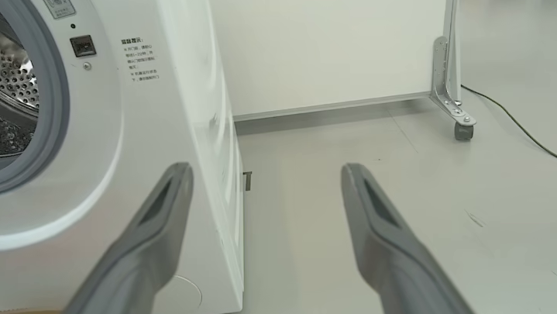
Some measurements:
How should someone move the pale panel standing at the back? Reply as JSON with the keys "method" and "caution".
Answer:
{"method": "roll it slowly on its casters", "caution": "keep the wheels clear of the cable on the floor"}
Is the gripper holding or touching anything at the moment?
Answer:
No, its two fingers are open with nothing between them.
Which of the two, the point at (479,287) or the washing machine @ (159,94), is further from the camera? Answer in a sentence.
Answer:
Between the point at (479,287) and the washing machine @ (159,94), the object deeper in the scene is the point at (479,287).
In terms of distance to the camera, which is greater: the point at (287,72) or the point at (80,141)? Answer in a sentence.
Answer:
Of the point at (287,72) and the point at (80,141), the one with the larger depth is the point at (287,72).
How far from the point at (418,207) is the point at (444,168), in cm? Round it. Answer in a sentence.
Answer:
A straight line from the point at (444,168) to the point at (418,207) would be 15 centimeters long.
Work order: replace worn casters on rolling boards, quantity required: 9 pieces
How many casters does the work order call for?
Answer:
9 pieces
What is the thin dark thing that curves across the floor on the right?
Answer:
A cable
